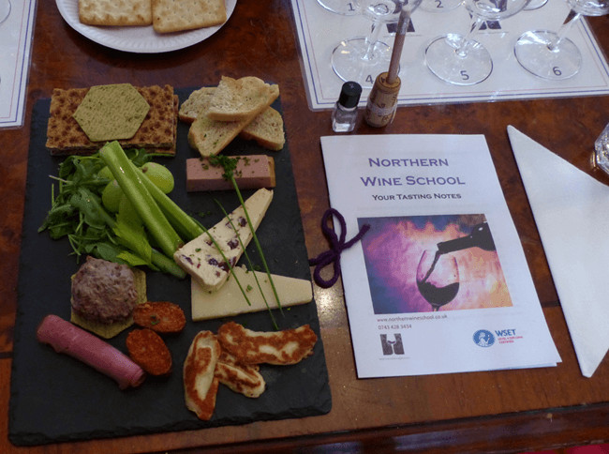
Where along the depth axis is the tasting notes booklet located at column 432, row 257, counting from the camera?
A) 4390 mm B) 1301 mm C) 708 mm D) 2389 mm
C) 708 mm

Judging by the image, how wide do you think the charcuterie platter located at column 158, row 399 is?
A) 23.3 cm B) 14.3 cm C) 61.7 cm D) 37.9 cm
A) 23.3 cm

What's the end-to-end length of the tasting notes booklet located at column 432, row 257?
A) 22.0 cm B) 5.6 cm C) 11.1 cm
A) 22.0 cm

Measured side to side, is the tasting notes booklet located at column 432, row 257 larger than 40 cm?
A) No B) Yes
A) No

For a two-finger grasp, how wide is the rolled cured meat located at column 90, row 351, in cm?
2.1 cm

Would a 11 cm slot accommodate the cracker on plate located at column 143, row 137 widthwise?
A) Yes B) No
A) Yes

